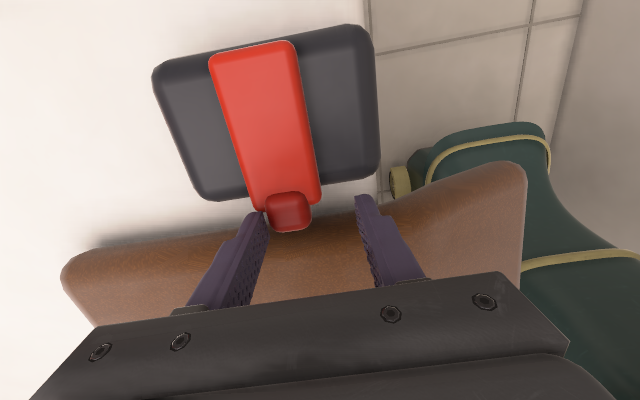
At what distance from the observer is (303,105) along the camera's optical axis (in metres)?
0.128

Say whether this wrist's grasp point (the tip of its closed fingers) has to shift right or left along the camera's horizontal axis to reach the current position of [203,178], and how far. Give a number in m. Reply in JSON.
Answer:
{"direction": "left", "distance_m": 0.067}

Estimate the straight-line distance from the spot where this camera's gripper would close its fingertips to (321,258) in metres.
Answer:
0.051

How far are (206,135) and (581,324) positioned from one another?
1.863ft

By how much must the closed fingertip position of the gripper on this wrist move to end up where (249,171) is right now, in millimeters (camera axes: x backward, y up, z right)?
(12, 27, -35)

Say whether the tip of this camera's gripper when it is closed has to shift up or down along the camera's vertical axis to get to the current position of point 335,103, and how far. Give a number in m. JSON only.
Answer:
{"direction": "up", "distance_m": 0.064}

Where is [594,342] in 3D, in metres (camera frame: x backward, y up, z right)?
(-0.350, -0.205, 0.395)

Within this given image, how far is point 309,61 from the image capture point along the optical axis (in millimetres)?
126

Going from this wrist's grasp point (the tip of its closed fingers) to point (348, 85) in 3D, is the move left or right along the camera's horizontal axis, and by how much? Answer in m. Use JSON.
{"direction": "right", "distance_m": 0.021}

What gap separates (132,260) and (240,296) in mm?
159

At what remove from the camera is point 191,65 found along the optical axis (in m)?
0.129

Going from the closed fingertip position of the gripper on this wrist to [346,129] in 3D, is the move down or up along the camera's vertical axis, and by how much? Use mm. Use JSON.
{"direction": "up", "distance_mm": 51}

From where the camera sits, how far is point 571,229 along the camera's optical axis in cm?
53.9

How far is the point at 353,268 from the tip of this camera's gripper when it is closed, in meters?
0.069

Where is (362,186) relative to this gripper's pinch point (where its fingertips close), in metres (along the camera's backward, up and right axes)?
(-0.060, 0.022, 0.043)

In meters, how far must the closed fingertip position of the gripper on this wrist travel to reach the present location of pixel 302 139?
0.048

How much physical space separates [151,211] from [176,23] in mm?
154

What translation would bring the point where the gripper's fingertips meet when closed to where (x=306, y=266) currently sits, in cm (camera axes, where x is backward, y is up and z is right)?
(-4.0, -4.2, -0.5)

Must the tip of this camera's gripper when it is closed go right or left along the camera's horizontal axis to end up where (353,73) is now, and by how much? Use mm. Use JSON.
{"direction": "right", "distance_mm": 24}

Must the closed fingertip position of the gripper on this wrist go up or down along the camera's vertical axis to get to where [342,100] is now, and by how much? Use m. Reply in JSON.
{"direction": "up", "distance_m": 0.065}
